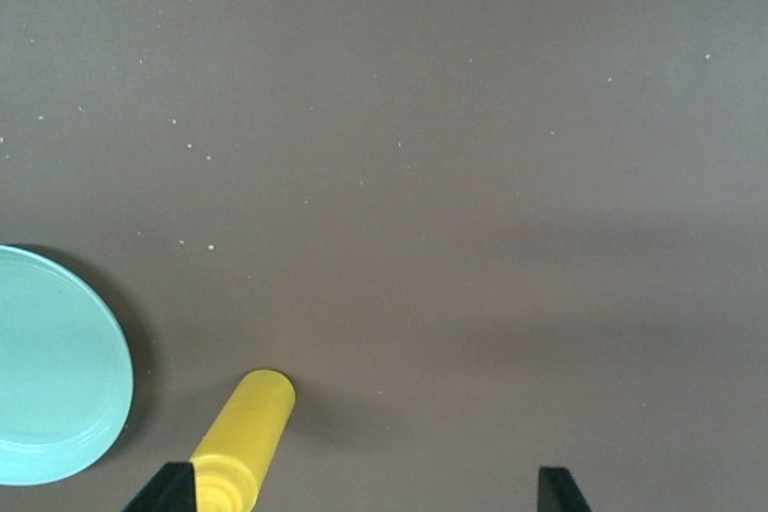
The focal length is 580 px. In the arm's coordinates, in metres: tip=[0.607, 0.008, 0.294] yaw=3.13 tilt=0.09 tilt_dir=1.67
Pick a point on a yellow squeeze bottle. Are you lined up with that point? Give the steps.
Yellow squeeze bottle: pixel (231, 460)
Spot straight below the gripper: (388, 268)
Error right in the picture ≈ -0.094 m
Error up in the picture ≈ -0.091 m
Picture right, in the arm's axes = (cos(yaw), sin(yaw)) = (cos(3.13), sin(3.13)) = (-1.000, 0.012)
Picture up, in the arm's axes = (-sin(yaw), cos(yaw)) = (-0.012, -1.000)
Move = error right × picture right + error up × picture up = -0.094 × (-1.000, 0.012) + (-0.091) × (-0.012, -1.000) = (0.095, 0.090) m
New position = tip + move = (0.607, 0.008) + (0.095, 0.090) = (0.702, 0.098) m
Length of the move = √(0.095² + 0.090²) = 0.131 m
Lined up (within 0.02 m)? 0.131 ≥ 0.02, so no
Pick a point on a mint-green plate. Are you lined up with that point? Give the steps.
Mint-green plate: pixel (26, 351)
Spot straight below the gripper: (388, 268)
Error right in the picture ≈ -0.289 m
Error up in the picture ≈ -0.064 m
Picture right, in the arm's axes = (cos(yaw), sin(yaw)) = (cos(3.13), sin(3.13)) = (-1.000, 0.012)
Picture up, in the arm's axes = (-sin(yaw), cos(yaw)) = (-0.012, -1.000)
Move = error right × picture right + error up × picture up = -0.289 × (-1.000, 0.012) + (-0.064) × (-0.012, -1.000) = (0.290, 0.061) m
New position = tip + move = (0.607, 0.008) + (0.290, 0.061) = (0.897, 0.069) m
Length of the move = √(0.290² + 0.061²) = 0.296 m
Lined up (within 0.02 m)? 0.296 ≥ 0.02, so no
